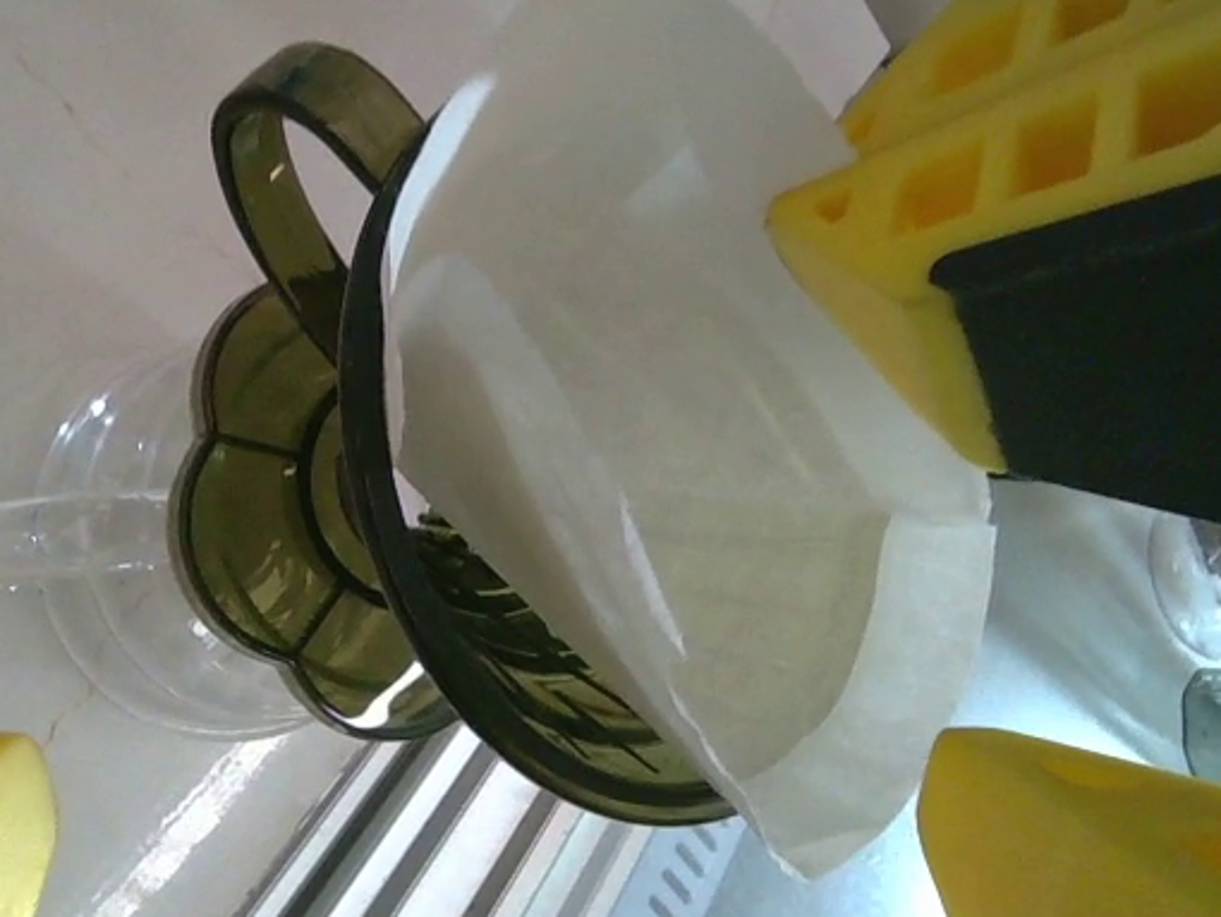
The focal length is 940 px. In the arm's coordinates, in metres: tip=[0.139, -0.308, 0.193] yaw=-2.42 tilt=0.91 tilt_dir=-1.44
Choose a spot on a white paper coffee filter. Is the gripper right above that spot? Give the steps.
White paper coffee filter: at (638, 417)
Going straight down, the gripper lands at: (69, 728)
Offset right in the picture ≈ 0.029 m
Offset up in the picture ≈ 0.044 m
Picture right, in the arm's axes = (cos(yaw), sin(yaw)) = (cos(-2.42), sin(-2.42)) = (-0.751, -0.661)
Picture up, in the arm's axes = (-sin(yaw), cos(yaw)) = (0.661, -0.751)
Move = offset right × picture right + offset up × picture up = 0.029 × (-0.751, -0.661) + 0.044 × (0.661, -0.751) = (0.007, -0.052) m
Goal = tip + move = (0.139, -0.308) + (0.007, -0.052) = (0.146, -0.360) m
Distance to move = √(0.007² + (-0.052)²) = 0.052 m
Lined up (within 0.02 m)? 0.052 ≥ 0.02, so no
